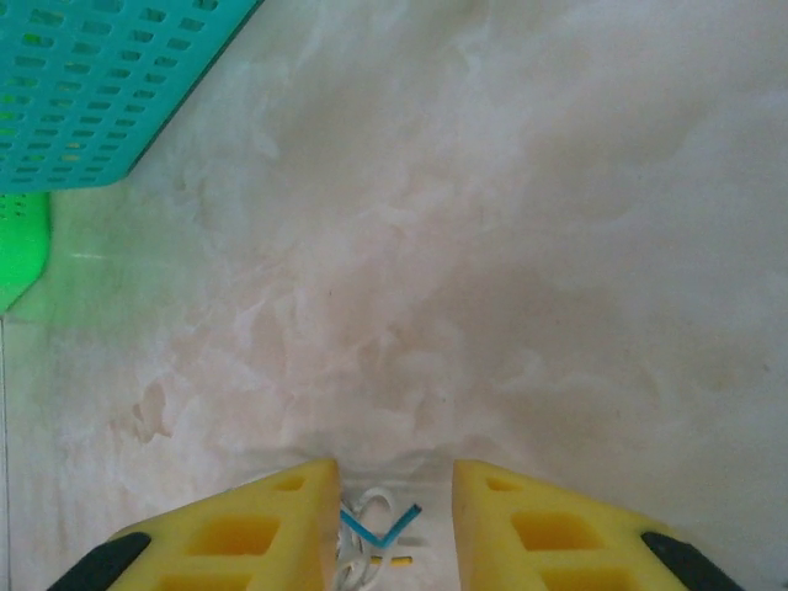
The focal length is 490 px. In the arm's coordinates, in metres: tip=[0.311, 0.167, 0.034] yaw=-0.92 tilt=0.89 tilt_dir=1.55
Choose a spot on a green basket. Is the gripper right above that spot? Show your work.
Green basket: pixel (22, 209)
Where the gripper would land: (468, 459)
Gap right in the picture ≈ -0.358 m
Gap up in the picture ≈ 0.113 m
Picture right, in the arm's axes = (cos(yaw), sin(yaw)) = (cos(-0.92), sin(-0.92)) = (0.606, -0.796)
Picture up, in the arm's axes = (-sin(yaw), cos(yaw)) = (0.796, 0.606)
Move = gap right · picture right + gap up · picture up = -0.358 · (0.606, -0.796) + 0.113 · (0.796, 0.606) = (-0.127, 0.353) m
Target = tip + move = (0.311, 0.167) + (-0.127, 0.353) = (0.184, 0.520) m
Distance to move = √((-0.127)² + 0.353²) = 0.375 m
Lined up (within 0.02 m)? 0.375 ≥ 0.02, so no
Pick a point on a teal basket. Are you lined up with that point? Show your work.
Teal basket: pixel (96, 73)
Where the gripper would land: (468, 459)
Gap right in the picture ≈ -0.126 m
Gap up in the picture ≈ 0.121 m
Picture right, in the arm's axes = (cos(yaw), sin(yaw)) = (cos(-0.92), sin(-0.92)) = (0.606, -0.796)
Picture up, in the arm's axes = (-sin(yaw), cos(yaw)) = (0.796, 0.606)
Move = gap right · picture right + gap up · picture up = -0.126 · (0.606, -0.796) + 0.121 · (0.796, 0.606) = (0.020, 0.174) m
Target = tip + move = (0.311, 0.167) + (0.020, 0.174) = (0.331, 0.341) m
Distance to move = √(0.020² + 0.174²) = 0.175 m
Lined up (within 0.02 m)? 0.175 ≥ 0.02, so no
